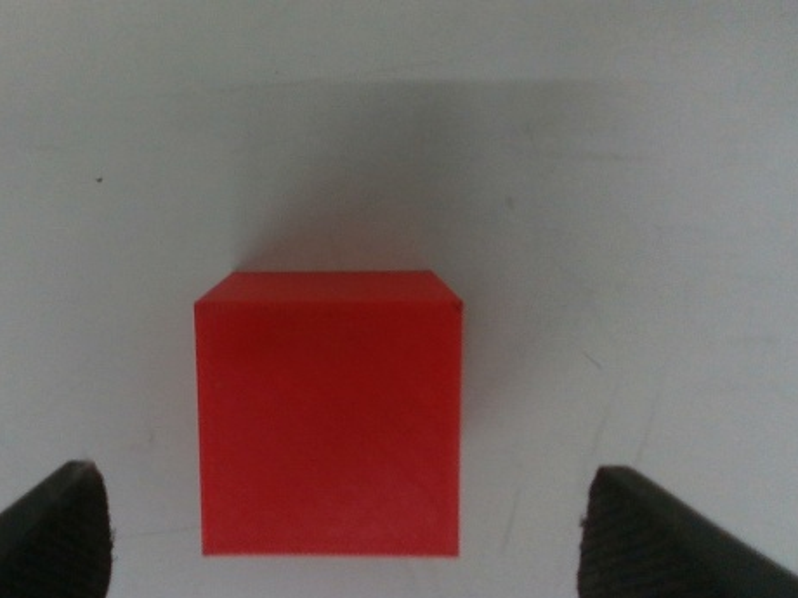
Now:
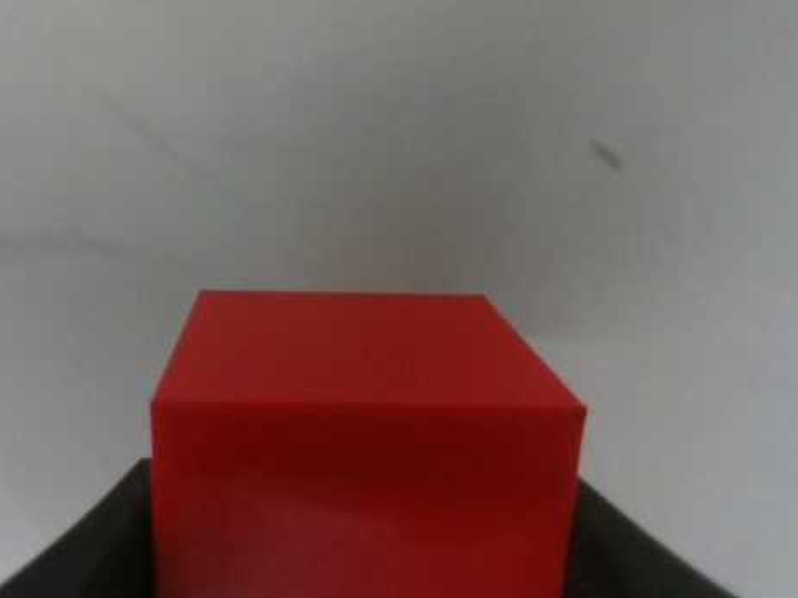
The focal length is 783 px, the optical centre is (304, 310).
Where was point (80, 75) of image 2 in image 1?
out of view
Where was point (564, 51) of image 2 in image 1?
out of view
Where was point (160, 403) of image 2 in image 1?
on the gripper
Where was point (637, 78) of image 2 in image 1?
out of view
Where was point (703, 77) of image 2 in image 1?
out of view
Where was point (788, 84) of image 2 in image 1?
out of view
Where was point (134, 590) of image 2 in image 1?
on the gripper
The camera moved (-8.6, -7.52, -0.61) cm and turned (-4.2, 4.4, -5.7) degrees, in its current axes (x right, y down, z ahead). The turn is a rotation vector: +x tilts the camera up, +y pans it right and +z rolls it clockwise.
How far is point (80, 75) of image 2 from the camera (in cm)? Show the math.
In image 1: out of view, so can't triangulate
Estimated depth ≈ 16.8 cm
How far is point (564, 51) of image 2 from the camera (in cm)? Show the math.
In image 1: out of view, so can't triangulate
Estimated depth ≈ 17.0 cm
